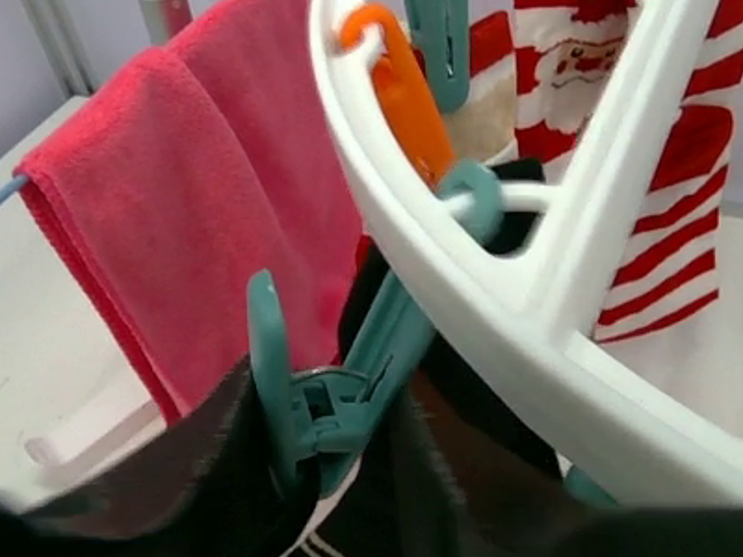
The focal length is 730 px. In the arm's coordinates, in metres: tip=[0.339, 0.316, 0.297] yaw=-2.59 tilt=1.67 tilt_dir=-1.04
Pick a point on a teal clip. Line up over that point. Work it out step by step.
Teal clip: pixel (338, 385)
Spot straight below the gripper: below the image
Offset right in the image ~ 0.005 m
Offset up in the image ~ -0.011 m, after correcting for the viewing angle (in raw pixels, the point is above the landing spot)
Image right, in the arm's axes = (cos(yaw), sin(yaw)) = (cos(-2.59), sin(-2.59)) = (-0.852, -0.524)
Image up, in the arm's axes = (-sin(yaw), cos(yaw)) = (0.524, -0.852)
Move = offset right * image right + offset up * image up = 0.005 * (-0.852, -0.524) + (-0.011) * (0.524, -0.852) = (-0.010, 0.007) m
Target = tip + move = (0.339, 0.316) + (-0.010, 0.007) = (0.329, 0.323) m
Length of the move = sqrt((-0.010)**2 + 0.007**2) = 0.012 m
Lined up to begin with (within 0.02 m)? 0.012 < 0.02, so yes
